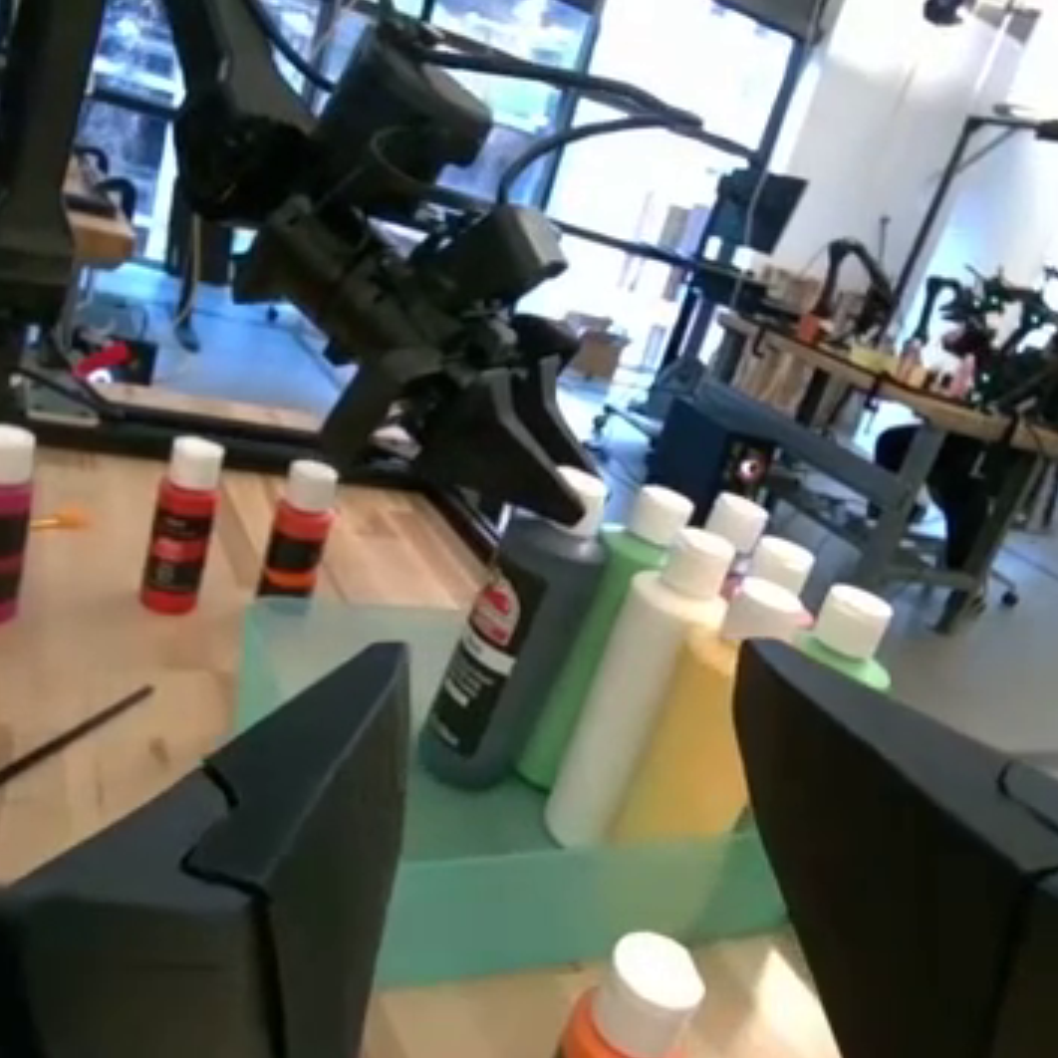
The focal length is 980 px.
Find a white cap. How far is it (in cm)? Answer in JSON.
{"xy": [650, 993], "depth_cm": 26.0}
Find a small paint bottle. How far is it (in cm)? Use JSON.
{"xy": [1, 491], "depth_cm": 47.0}
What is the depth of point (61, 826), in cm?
38.7
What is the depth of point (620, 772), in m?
0.44
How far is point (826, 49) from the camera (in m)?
4.94
